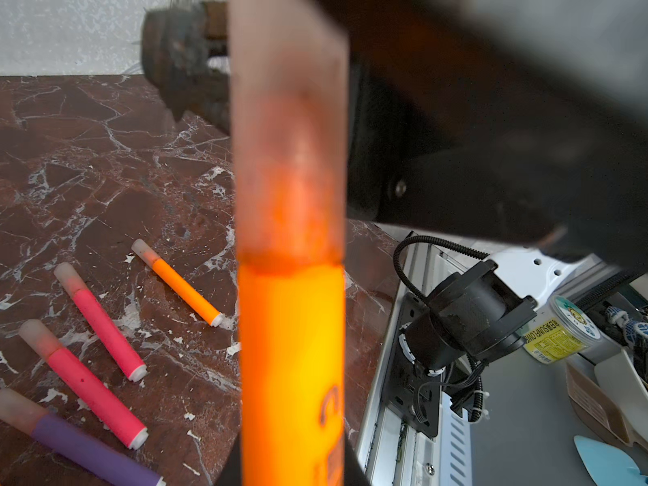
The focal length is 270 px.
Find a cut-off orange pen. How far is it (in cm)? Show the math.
Position in the image: (210, 314)
Opposite edges: (133, 243), (220, 323)
Span in the image = sqrt((220 - 133)^2 + (323 - 243)^2) = 118 px
Real span: about 13.5 cm
Distance = focal length * real span / span in the image = 270 * 13.5 / 118 = 30.9 cm
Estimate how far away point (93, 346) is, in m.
0.244
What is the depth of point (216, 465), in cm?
22.3
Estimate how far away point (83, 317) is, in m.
0.256
